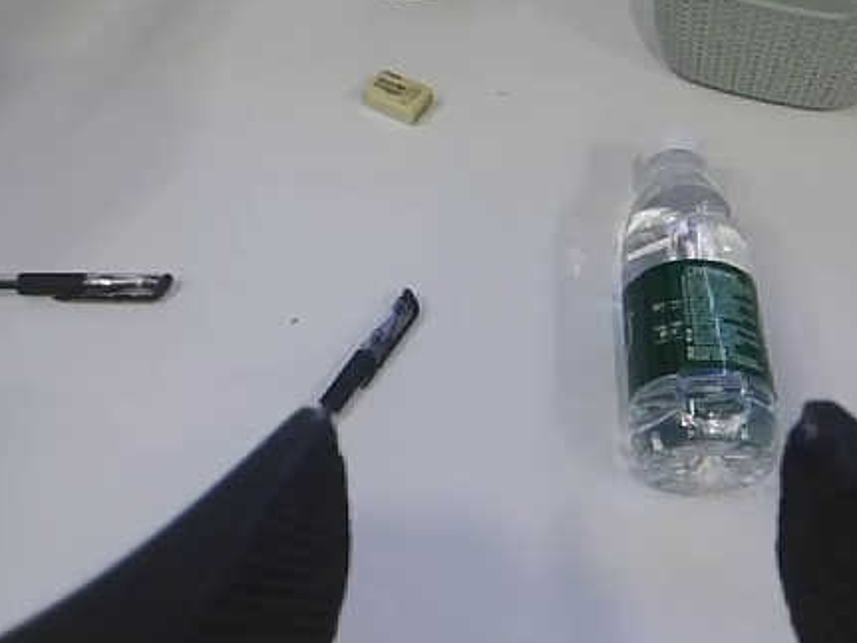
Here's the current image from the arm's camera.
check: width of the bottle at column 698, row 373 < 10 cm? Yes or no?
yes
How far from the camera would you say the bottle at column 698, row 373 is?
Seen from the camera, the bottle at column 698, row 373 lies at a depth of 15.0 in.
